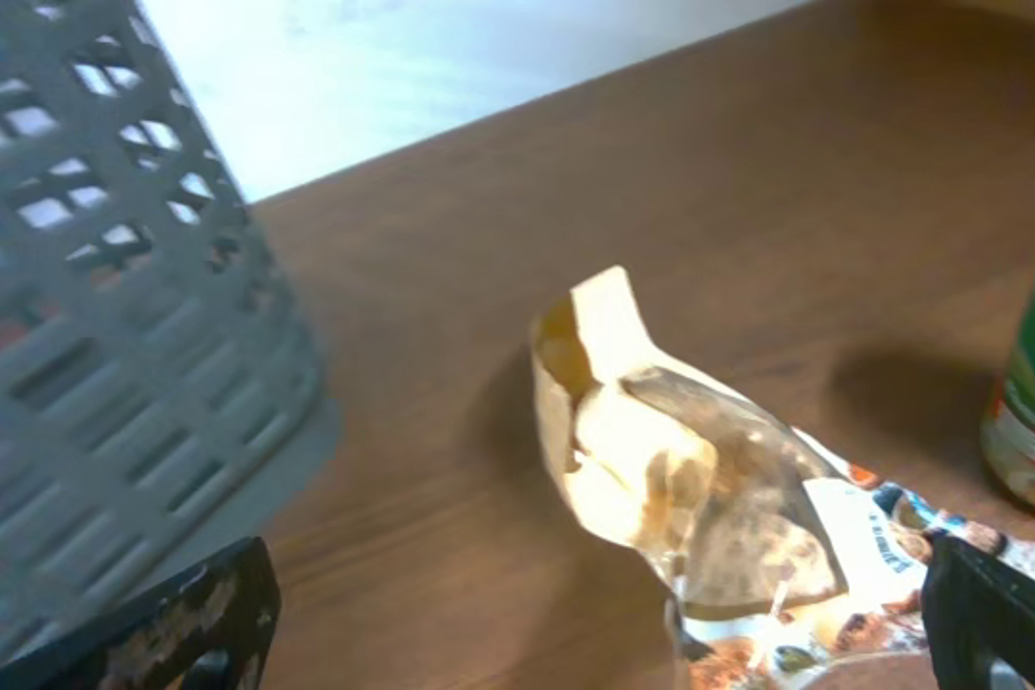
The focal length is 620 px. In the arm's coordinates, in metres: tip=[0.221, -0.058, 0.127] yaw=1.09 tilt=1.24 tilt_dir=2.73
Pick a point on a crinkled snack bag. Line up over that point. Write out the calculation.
Crinkled snack bag: pixel (784, 539)
Going straight down, the gripper lands: below the picture
Error right in the picture ≈ 0.037 m
Error up in the picture ≈ 0.052 m
Picture right, in the arm's axes = (cos(yaw), sin(yaw)) = (cos(1.09), sin(1.09)) = (0.462, 0.887)
Picture up, in the arm's axes = (-sin(yaw), cos(yaw)) = (-0.887, 0.462)
Move = error right * picture right + error up * picture up = 0.037 * (0.462, 0.887) + 0.052 * (-0.887, 0.462) = (-0.029, 0.057) m
Goal = tip + move = (0.221, -0.058) + (-0.029, 0.057) = (0.192, -0.001) m
Distance to move = sqrt((-0.029)^2 + 0.057^2) = 0.064 m
Lined up to begin with (within 0.02 m)? 0.064 >= 0.02, so no
